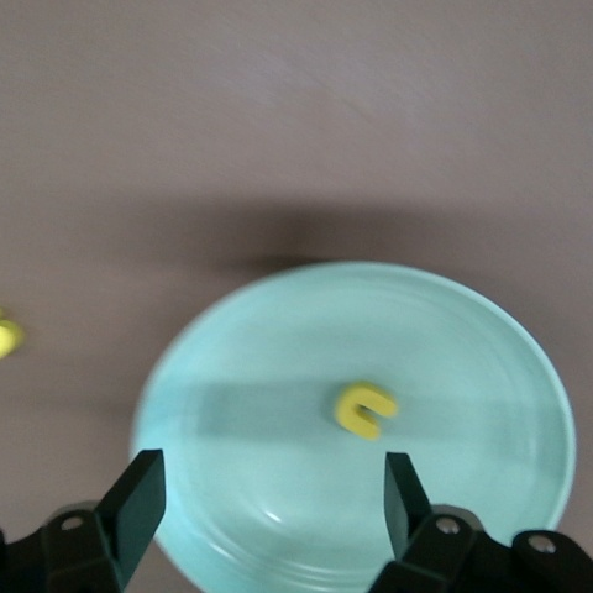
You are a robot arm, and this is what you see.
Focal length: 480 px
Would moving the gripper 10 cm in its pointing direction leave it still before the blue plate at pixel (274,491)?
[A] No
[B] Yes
[A]
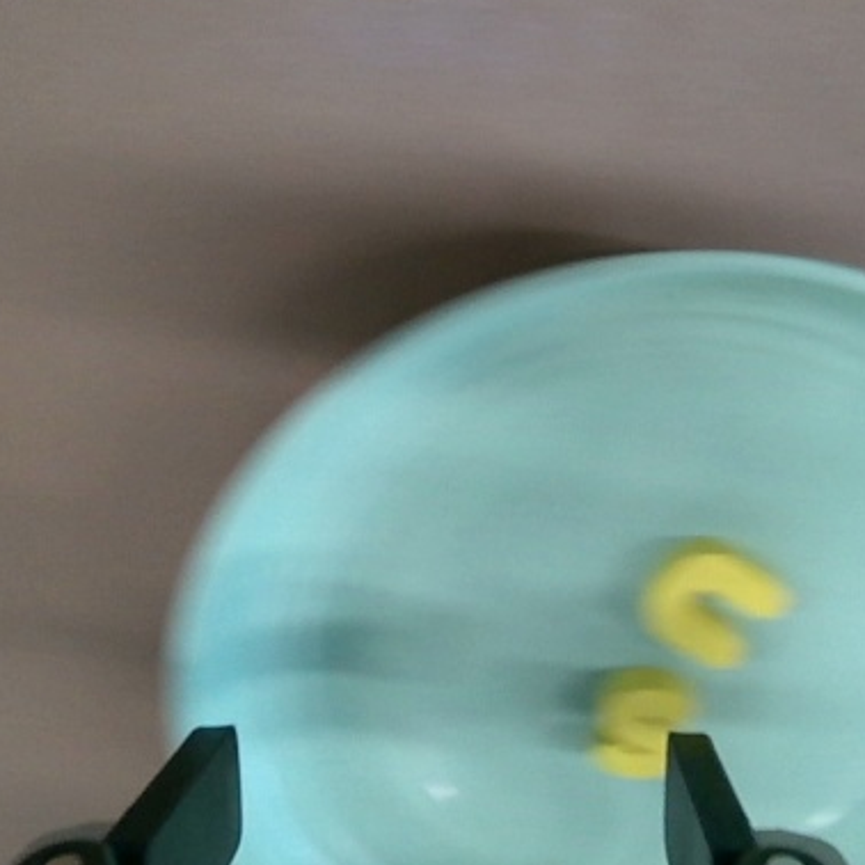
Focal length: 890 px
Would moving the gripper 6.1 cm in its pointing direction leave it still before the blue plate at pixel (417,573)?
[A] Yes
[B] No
[B]
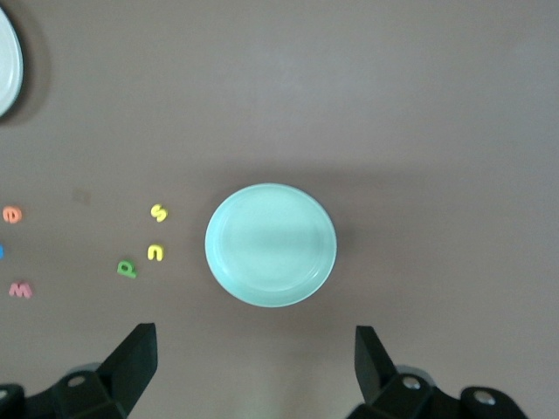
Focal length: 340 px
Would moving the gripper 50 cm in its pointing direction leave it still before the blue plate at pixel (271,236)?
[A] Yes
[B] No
[B]
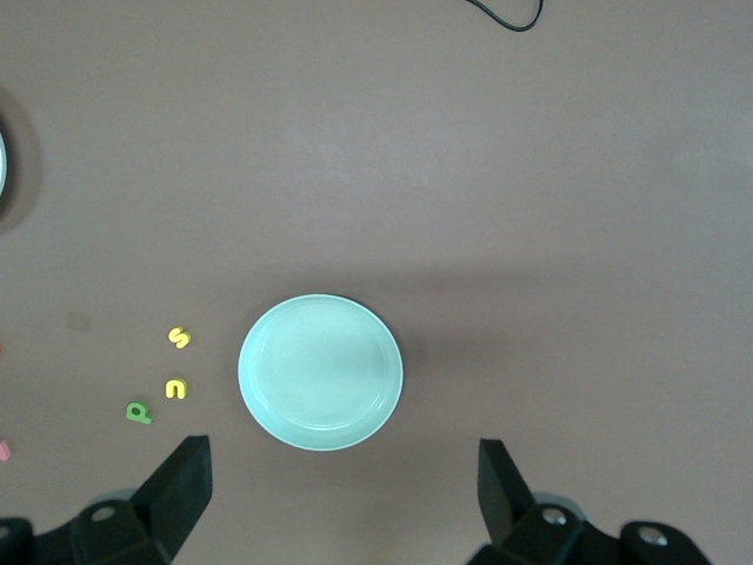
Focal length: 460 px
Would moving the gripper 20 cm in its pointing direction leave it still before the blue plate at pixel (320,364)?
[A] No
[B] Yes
[B]
